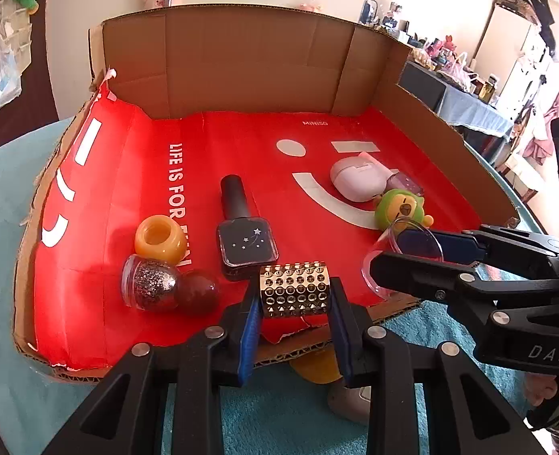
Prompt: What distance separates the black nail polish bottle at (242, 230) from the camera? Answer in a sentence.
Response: The camera depth at the black nail polish bottle at (242, 230) is 14.9 cm.

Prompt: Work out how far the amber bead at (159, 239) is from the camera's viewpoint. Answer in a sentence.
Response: The depth of the amber bead at (159, 239) is 14.6 cm.

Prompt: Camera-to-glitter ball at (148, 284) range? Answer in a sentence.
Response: The estimated depth of the glitter ball at (148, 284) from the camera is 11.5 cm.

